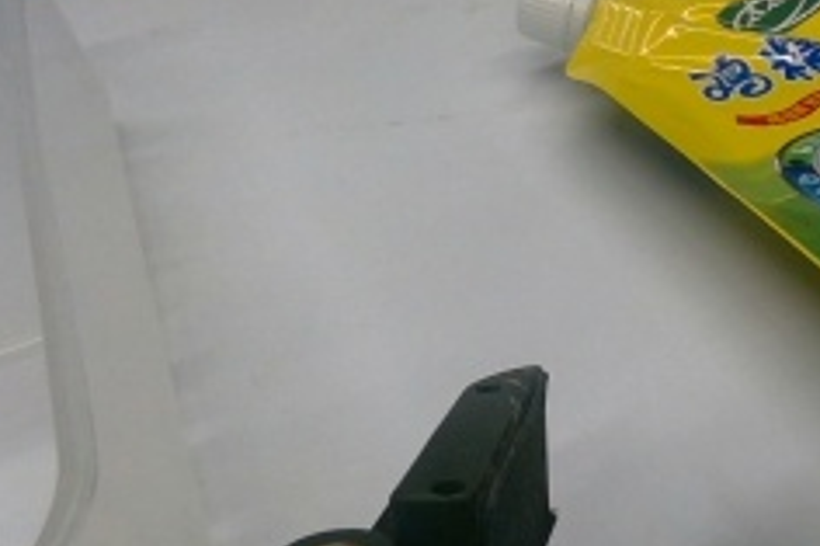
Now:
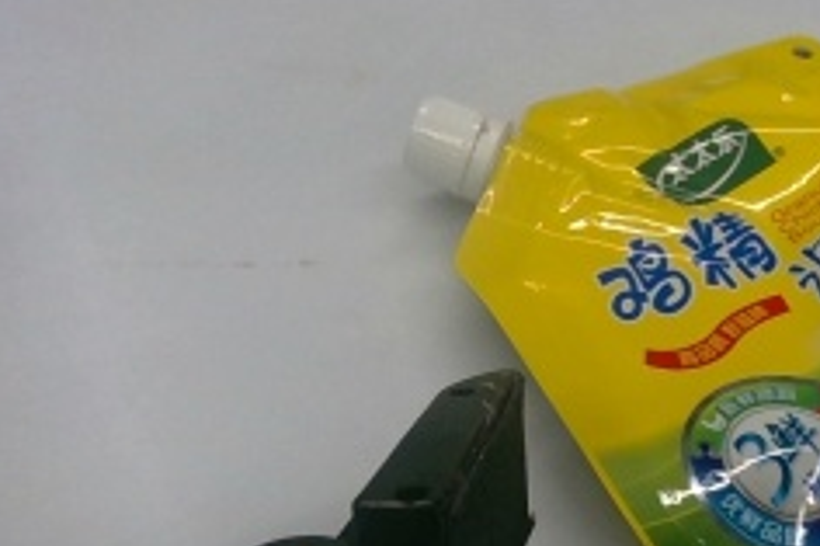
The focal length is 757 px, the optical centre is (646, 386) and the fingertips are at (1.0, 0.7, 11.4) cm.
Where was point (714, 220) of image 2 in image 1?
[787, 40]
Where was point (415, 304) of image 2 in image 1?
[536, 132]
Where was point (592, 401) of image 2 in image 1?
[693, 144]
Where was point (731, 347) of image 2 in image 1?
[812, 112]
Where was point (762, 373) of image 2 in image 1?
out of view
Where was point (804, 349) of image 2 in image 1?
out of view
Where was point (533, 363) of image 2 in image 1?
[646, 119]
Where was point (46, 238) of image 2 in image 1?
[241, 124]
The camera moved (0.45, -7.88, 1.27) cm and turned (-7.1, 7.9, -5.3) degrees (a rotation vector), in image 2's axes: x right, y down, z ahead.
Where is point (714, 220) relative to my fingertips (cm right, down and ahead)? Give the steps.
Match in image 1: (787, 40)
Lens distortion: small
Corrected for the turn = (787, 40) rotated by (7.1, -7.9, 5.3) degrees = (724, -62)
Parallax in y = -62 - 220 = -282 px
Pixels from centre = -62 - 386 = -448 px
Depth = (focal length · move down - pixels from centre · move ahead) / parallax = (757 · (-7.88) - (-448) · 1.27) / (-282) = (-5965.16 - (-568.96)) / (-282) = -5396.2 / (-282) = 19.1 cm
Right of the camera = (x - centre x) · depth / focal length = (714 - 646) · 19.1 / 757 = 1.7 cm
Down from the camera = (y - centre y) · depth / focal length = (220 - 386) · 19.1 / 757 = -4.2 cm
From the fingertips = (right, down, depth) - fingertips = (1.7, -4.2, 19.1) - (1.0, 0.7, 11.4) = (0.7, -4.9, 7.7) cm
Between the fingers? no
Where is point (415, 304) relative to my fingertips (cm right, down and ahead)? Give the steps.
Match in image 1: (536, 132)
Lens distortion: small
Corrected for the turn = (536, 132) rotated by (7.1, -7.9, 5.3) degrees = (448, -2)
Parallax in y = -2 - 304 = -306 px
Pixels from centre = -2 - 386 = -388 px
Depth = (focal length · move down - pixels from centre · move ahead) / parallax = (757 · (-7.88) - (-388) · 1.27) / (-306) = (-5965.16 - (-492.76)) / (-306) = -5472.4 / (-306) = 17.9 cm
Right of the camera = (x - centre x) · depth / focal length = (415 - 646) · 17.9 / 757 = -5.5 cm
Down from the camera = (y - centre y) · depth / focal length = (304 - 386) · 17.9 / 757 = -1.9 cm
From the fingertips = (right, down, depth) - fingertips = (-5.5, -1.9, 17.9) - (1.0, 0.7, 11.4) = (-6.5, -2.6, 6.5) cm
Between the fingers? no
